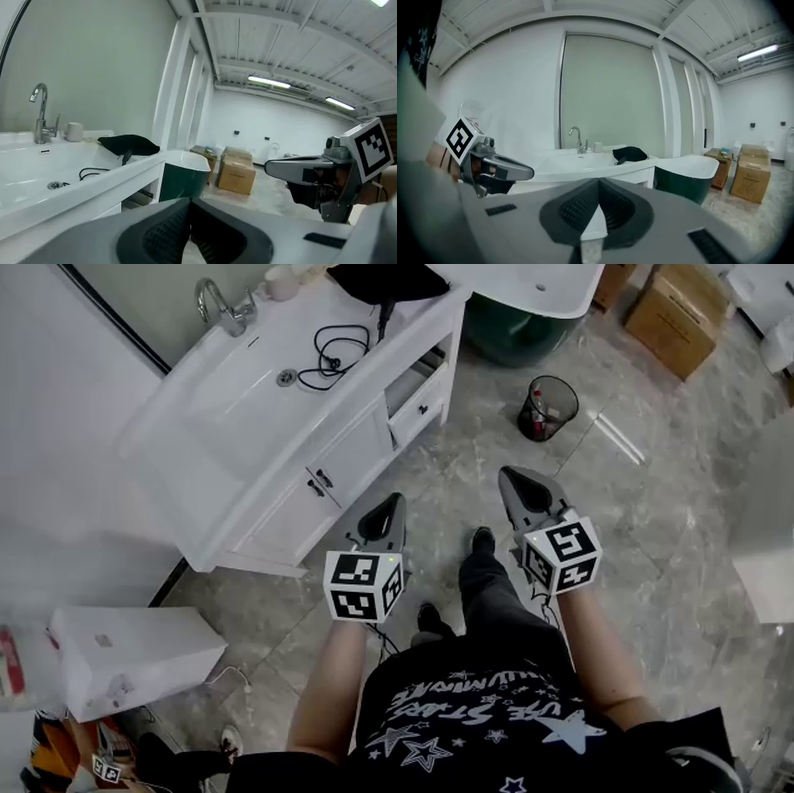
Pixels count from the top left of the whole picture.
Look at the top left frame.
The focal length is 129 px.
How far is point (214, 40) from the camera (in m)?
2.445
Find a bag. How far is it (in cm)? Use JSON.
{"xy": [129, 144], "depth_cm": 64.4}
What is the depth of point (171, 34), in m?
1.562
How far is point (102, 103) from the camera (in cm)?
88.2
